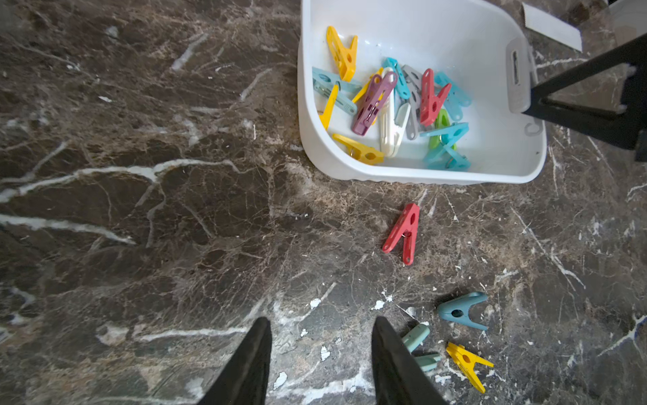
**Question:** Name the object, the yellow clothespin at (466, 359) or the yellow peg at (365, 154), that is closer to the gripper's fingertips.
(a) the yellow peg
(b) the yellow clothespin
**Answer:** a

**Question:** Within the camera frame, is the red clothespin at (405, 228) situated up or down from the yellow peg at (365, 154)?
(a) up
(b) down
**Answer:** b

**Question:** Seen in this image, does the gripper lie left or right of the red clothespin at (405, 228)?
(a) right
(b) left
**Answer:** b

**Question:** Determine whether a 21 cm forward translation of the gripper moves the fingertips beyond the point level with the red clothespin at (405, 228).
(a) Yes
(b) No
**Answer:** a

